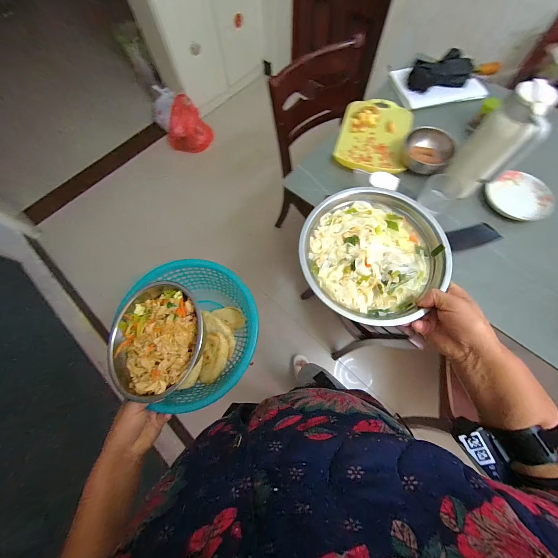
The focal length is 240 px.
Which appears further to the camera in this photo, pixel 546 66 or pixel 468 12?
pixel 468 12

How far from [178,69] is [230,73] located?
0.428 m

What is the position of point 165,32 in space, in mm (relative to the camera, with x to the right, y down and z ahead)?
(-720, -1558, 1514)

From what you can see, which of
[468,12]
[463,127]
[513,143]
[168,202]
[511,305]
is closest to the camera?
[513,143]

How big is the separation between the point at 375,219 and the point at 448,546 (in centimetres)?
36.9

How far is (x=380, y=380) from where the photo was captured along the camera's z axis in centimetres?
126.8

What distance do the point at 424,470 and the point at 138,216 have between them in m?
2.018

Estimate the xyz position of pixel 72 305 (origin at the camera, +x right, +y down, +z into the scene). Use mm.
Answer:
(-1140, 145, 1323)

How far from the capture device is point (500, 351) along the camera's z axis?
0.928ft

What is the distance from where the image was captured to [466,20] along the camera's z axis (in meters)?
1.134

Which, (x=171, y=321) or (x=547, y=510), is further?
(x=171, y=321)

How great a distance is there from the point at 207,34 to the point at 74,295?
1.943 meters

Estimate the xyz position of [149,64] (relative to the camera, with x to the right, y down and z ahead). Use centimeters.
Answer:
(-102.7, -170.3, 189.8)

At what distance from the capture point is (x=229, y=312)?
50.7 centimetres

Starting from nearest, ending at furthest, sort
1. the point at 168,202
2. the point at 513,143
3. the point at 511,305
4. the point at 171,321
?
the point at 171,321 → the point at 513,143 → the point at 511,305 → the point at 168,202

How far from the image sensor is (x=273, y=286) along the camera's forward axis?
60.53 inches

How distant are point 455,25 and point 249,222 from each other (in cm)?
147.3

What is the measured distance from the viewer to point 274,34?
1896mm

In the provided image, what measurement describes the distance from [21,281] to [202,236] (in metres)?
1.386

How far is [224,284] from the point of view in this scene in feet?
1.709

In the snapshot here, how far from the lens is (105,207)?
1.638 metres

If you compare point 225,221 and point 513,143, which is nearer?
point 513,143

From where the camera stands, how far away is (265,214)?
1709 mm
